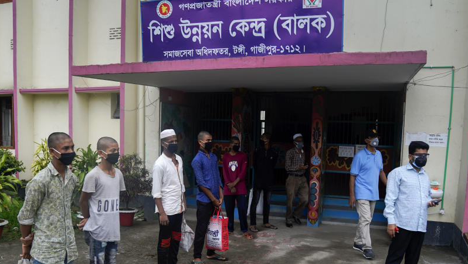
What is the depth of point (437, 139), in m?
7.08
